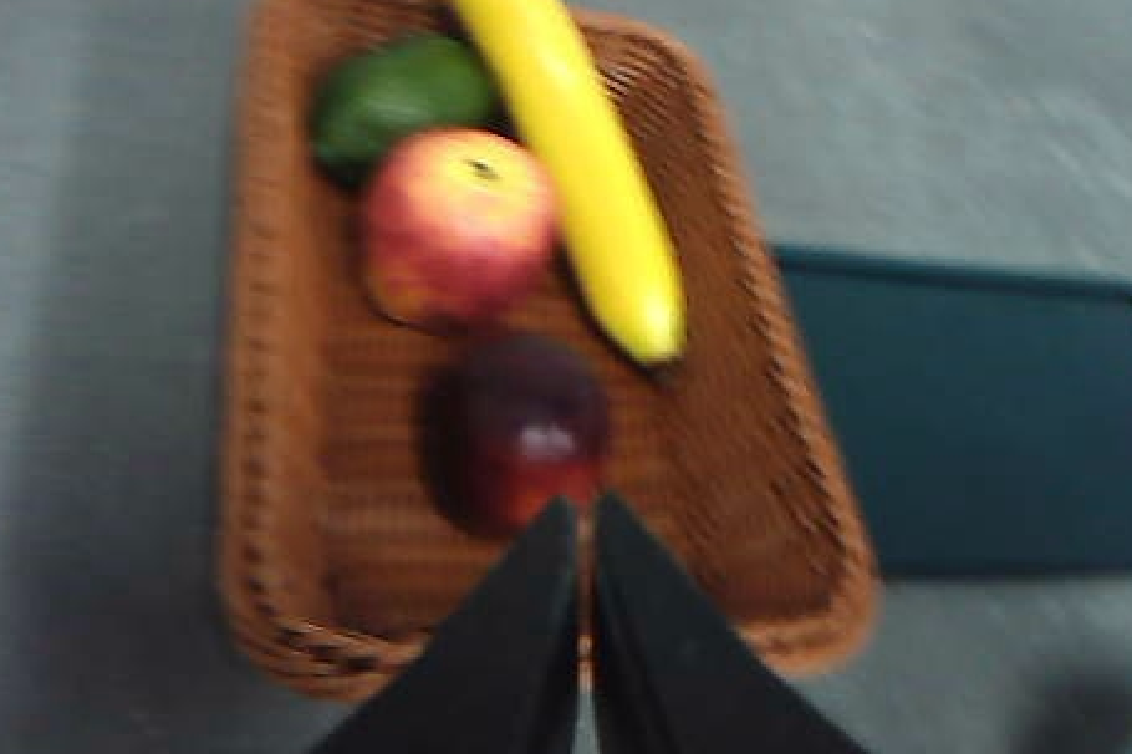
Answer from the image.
Q1. If the arm on the image's left takes whichever of the two is further left, which does it take, the banana or the green fruit at pixel (399,100)?
A1. the green fruit

Q2. To push the banana away from the green fruit at pixel (399,100), which side of the banana does my hand go on, left or right, from the camera's view?
A2. left

